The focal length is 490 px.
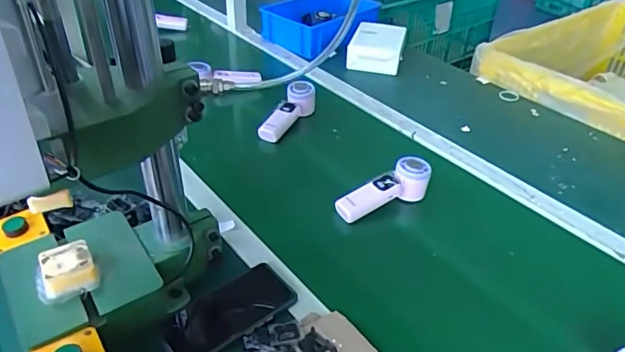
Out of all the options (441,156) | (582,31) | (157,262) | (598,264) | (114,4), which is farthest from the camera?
(582,31)

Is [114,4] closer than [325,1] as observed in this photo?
Yes

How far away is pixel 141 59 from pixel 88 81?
0.06 meters

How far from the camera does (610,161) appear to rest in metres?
0.88

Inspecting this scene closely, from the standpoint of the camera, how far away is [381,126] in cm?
99.7

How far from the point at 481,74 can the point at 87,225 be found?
2.940 ft

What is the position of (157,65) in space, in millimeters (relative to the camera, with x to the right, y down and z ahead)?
(-165, -117, 519)

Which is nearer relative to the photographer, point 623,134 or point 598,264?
point 598,264

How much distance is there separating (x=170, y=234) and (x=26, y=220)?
19.7 centimetres

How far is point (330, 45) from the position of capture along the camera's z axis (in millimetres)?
1181

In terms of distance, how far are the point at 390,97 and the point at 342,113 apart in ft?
0.70

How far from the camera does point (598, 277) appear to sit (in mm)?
661

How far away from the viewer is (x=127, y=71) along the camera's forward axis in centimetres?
51.5

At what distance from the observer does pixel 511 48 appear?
1.17 m

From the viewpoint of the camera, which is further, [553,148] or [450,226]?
[553,148]

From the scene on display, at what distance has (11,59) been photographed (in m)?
0.42

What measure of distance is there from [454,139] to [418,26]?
0.64 meters

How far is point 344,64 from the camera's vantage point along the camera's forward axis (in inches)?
47.89

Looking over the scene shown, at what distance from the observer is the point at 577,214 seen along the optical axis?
2.524 ft

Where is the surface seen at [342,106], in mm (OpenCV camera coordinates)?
(65, -152, 1069)

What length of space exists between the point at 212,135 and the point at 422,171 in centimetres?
64.0

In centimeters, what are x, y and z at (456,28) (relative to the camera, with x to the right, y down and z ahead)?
(48.5, -49.5, 164.5)

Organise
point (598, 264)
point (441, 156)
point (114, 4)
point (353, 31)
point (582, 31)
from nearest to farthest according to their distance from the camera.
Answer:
1. point (114, 4)
2. point (598, 264)
3. point (441, 156)
4. point (353, 31)
5. point (582, 31)
